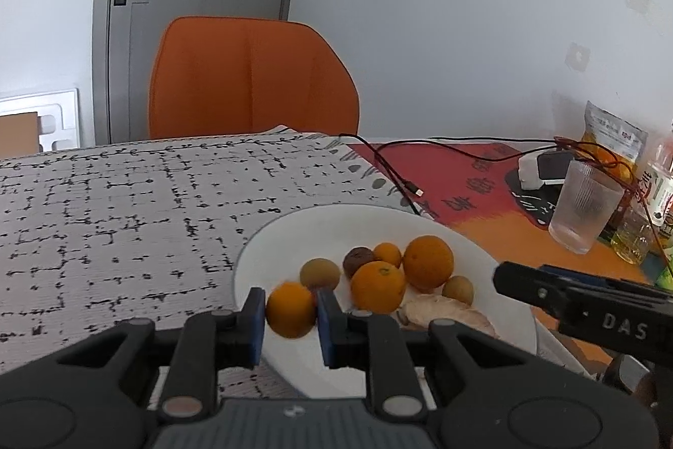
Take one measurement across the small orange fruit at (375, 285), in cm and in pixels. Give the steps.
Physical size: about 3.7 cm
Endpoints: (351, 280), (404, 293)
Apparent size = sqrt((404 - 351)^2 + (293 - 280)^2) = 55 px
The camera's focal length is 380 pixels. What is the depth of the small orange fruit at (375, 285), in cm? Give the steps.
Depth = focal length * physical size / apparent size = 380 * 3.7 / 55 = 25.6 cm
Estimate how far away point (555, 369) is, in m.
0.06
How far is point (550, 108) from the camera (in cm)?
65.8
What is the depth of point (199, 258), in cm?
28.4
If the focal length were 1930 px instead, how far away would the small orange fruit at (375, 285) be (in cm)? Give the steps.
Depth = focal length * physical size / apparent size = 1930 * 3.7 / 55 = 129.8 cm
